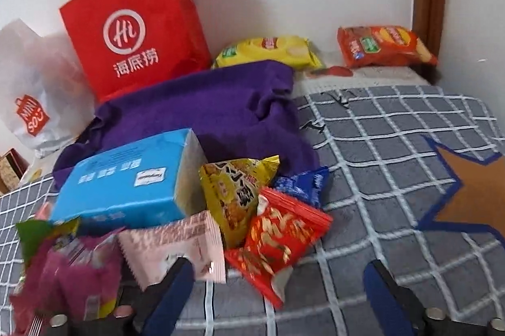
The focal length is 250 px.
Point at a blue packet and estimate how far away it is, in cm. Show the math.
Location: (305, 187)
Endpoints: (278, 177), (323, 188)
Size in pixels = √((323 - 278)² + (188 - 177)²) = 46 px
Physical size ≈ 3.9 cm
Depth = focal length × physical size / size in pixels = 250 × 3.9 / 46 = 21.2 cm
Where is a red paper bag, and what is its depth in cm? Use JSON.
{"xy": [135, 28], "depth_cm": 28.9}
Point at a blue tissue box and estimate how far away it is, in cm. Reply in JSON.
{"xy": [144, 183], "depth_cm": 16.6}
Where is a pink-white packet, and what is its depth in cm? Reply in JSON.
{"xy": [151, 250], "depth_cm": 16.0}
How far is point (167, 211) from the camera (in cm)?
16.4
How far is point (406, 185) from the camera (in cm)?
20.0
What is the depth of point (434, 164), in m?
0.212
